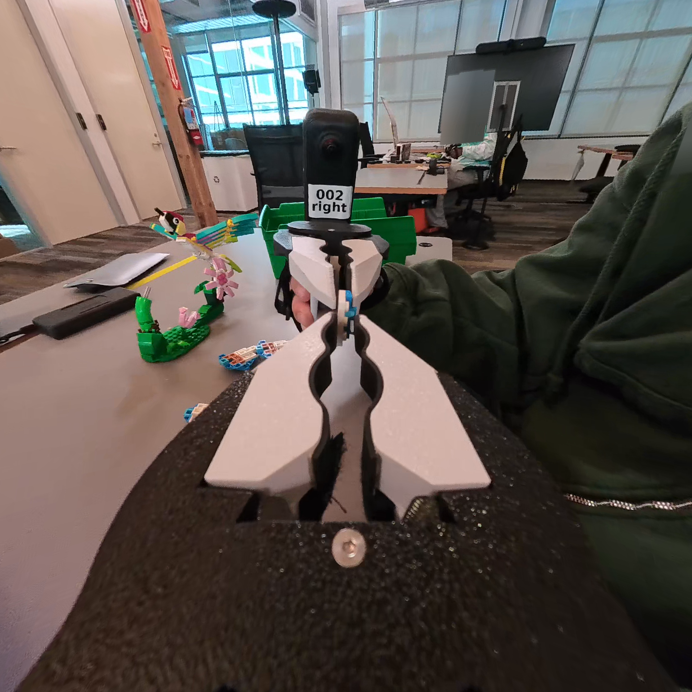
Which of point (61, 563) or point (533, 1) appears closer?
point (61, 563)

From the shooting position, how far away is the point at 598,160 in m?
4.31

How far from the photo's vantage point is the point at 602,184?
2.49m

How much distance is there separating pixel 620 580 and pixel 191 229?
4385 millimetres

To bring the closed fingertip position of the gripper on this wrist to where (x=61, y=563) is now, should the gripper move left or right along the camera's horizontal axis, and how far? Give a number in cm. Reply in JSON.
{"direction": "left", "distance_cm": 18.8}

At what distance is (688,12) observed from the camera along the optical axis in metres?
3.95

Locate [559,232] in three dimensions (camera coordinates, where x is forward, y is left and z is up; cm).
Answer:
(318.0, -233.5, 124.6)

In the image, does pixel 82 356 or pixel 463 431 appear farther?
pixel 82 356

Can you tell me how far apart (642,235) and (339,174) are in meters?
0.24

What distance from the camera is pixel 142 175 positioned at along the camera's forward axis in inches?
159.20

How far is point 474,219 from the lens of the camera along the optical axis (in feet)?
10.73

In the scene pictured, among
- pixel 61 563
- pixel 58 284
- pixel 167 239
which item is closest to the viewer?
pixel 61 563

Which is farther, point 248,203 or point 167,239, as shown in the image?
point 248,203

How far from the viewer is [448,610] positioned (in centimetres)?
4.3

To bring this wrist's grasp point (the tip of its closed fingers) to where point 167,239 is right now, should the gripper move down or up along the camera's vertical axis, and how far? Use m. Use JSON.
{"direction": "up", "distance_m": 1.224}

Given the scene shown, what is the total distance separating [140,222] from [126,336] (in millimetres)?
4765

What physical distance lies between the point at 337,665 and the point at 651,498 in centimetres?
28.6

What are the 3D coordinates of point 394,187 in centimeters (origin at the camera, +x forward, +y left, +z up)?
(173.3, -28.7, 94.5)

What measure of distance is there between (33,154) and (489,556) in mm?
4783

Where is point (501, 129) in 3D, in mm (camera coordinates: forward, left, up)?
(2343, -1255, 1747)

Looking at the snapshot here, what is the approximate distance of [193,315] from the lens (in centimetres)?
38.8

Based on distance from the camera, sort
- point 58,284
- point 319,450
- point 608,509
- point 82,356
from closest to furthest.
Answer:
point 319,450 < point 608,509 < point 82,356 < point 58,284

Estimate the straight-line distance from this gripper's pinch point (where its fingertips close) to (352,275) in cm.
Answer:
2.6

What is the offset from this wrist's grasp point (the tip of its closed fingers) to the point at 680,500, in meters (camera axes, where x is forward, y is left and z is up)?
(0.045, -0.227, -0.120)

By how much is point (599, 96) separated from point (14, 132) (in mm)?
7687

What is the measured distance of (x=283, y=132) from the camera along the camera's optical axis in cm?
189.8

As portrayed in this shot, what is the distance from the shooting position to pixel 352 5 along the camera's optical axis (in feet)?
16.20
